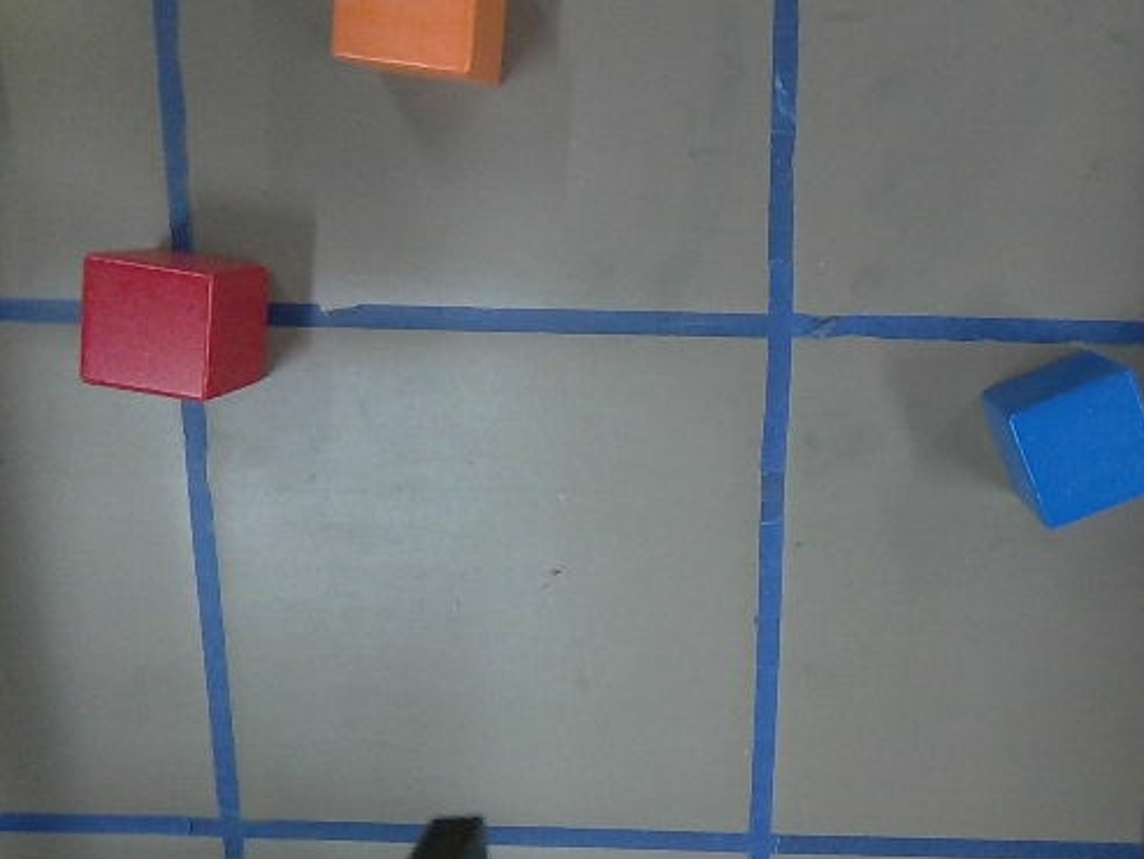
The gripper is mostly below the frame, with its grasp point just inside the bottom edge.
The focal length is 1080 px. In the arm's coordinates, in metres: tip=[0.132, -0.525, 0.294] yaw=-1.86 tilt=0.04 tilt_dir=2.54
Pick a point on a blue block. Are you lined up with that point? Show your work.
Blue block: pixel (1073, 428)
Going straight down, the gripper lands at: (767, 474)
Offset right in the image ≈ 0.113 m
Offset up in the image ≈ 0.024 m
Image right, in the arm's axes = (cos(yaw), sin(yaw)) = (cos(-1.86), sin(-1.86)) = (-0.285, -0.958)
Image up, in the arm's axes = (-sin(yaw), cos(yaw)) = (0.958, -0.285)
Move = offset right * image right + offset up * image up = 0.113 * (-0.285, -0.958) + 0.024 * (0.958, -0.285) = (-0.009, -0.115) m
Goal = tip + move = (0.132, -0.525) + (-0.009, -0.115) = (0.123, -0.640) m
Distance to move = sqrt((-0.009)^2 + (-0.115)^2) = 0.115 m
Lined up (within 0.02 m)? 0.115 >= 0.02, so no
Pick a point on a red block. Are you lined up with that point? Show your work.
Red block: pixel (175, 323)
Going straight down, the gripper lands at: (767, 474)
Offset right in the image ≈ -0.219 m
Offset up in the image ≈ 0.070 m
Image right, in the arm's axes = (cos(yaw), sin(yaw)) = (cos(-1.86), sin(-1.86)) = (-0.285, -0.958)
Image up, in the arm's axes = (-sin(yaw), cos(yaw)) = (0.958, -0.285)
Move = offset right * image right + offset up * image up = -0.219 * (-0.285, -0.958) + 0.070 * (0.958, -0.285) = (0.129, 0.190) m
Goal = tip + move = (0.132, -0.525) + (0.129, 0.190) = (0.261, -0.335) m
Distance to move = sqrt(0.129^2 + 0.190^2) = 0.230 m
Lined up (within 0.02 m)? 0.230 >= 0.02, so no
